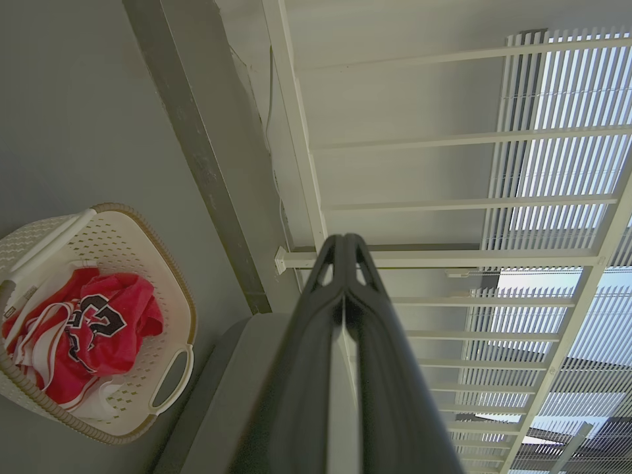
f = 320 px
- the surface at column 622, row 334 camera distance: 1160 millimeters
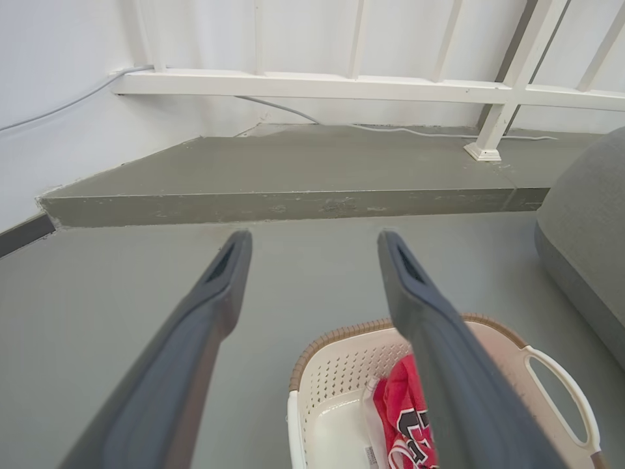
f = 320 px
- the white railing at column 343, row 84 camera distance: 639 millimeters
